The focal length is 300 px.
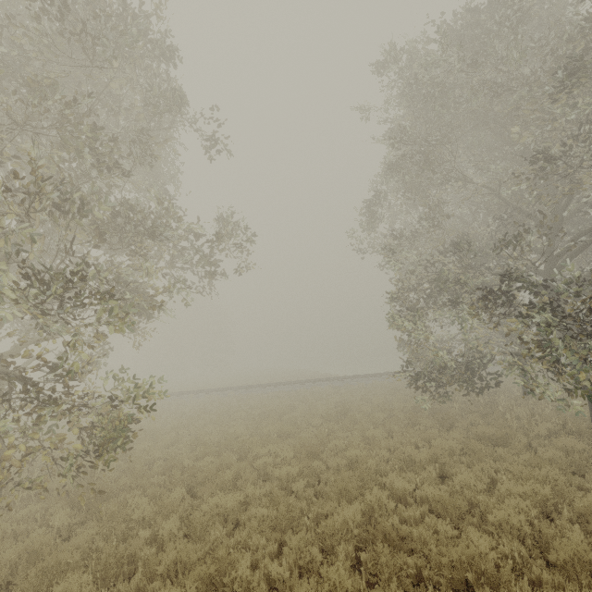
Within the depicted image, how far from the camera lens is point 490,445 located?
9680 millimetres

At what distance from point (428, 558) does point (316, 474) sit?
428cm

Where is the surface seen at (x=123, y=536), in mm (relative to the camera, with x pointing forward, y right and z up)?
(6297, -3670, -5126)

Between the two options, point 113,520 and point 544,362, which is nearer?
point 113,520

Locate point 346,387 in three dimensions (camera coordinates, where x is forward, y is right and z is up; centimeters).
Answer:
(2528, 431, -778)

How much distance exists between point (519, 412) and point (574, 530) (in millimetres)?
9133

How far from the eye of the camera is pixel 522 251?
835 centimetres

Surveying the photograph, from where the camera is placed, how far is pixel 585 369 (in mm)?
5844

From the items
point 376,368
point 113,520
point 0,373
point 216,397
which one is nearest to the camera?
point 113,520

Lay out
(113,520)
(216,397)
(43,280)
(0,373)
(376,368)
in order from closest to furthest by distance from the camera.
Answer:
(43,280)
(113,520)
(0,373)
(216,397)
(376,368)

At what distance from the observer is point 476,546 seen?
473cm

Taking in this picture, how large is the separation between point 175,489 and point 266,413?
8666mm

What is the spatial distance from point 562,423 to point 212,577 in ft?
37.8

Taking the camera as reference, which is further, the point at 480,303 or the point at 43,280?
the point at 480,303

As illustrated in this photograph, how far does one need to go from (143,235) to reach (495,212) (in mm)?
13709

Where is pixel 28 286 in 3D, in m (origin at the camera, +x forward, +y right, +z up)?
(5.32, -4.81, 0.17)

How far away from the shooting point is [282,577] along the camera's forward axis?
4.75 meters

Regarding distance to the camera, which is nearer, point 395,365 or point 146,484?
point 146,484

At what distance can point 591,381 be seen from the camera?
562 cm

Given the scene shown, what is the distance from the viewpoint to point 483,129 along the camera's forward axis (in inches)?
472

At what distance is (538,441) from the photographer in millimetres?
9461

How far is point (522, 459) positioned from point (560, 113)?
9466 millimetres

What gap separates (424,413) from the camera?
1424 centimetres
